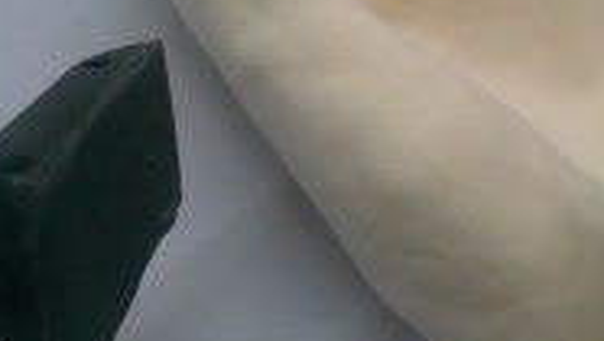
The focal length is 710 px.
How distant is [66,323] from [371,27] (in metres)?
0.067

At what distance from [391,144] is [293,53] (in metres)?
0.023

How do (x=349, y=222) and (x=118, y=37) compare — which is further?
(x=118, y=37)

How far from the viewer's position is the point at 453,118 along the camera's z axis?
4.35 inches

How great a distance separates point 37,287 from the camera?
2.99 inches

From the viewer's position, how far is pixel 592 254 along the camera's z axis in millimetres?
100

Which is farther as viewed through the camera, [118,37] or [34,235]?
[118,37]

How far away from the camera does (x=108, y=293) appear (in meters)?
0.090

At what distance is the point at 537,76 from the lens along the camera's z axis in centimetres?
14.8

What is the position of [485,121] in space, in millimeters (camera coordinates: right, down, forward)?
(28, -8, 106)

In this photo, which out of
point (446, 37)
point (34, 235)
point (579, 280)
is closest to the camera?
point (34, 235)

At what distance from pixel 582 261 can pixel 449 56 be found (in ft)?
0.189

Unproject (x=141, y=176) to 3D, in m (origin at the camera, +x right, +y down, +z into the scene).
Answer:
(-0.022, 0.001, 0.099)

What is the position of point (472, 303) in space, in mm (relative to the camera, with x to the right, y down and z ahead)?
(27, 21, 110)

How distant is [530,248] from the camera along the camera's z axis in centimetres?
10.1

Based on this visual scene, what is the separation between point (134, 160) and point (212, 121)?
58mm

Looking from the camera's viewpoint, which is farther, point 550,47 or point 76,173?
point 550,47

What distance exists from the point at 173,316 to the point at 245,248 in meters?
0.019

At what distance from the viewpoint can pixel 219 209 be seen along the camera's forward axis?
14.6 centimetres

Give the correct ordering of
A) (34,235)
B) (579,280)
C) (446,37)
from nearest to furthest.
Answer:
(34,235) → (579,280) → (446,37)

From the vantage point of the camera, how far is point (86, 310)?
0.276 ft

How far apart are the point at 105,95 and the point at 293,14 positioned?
0.039 meters

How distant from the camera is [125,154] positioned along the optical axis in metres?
0.094
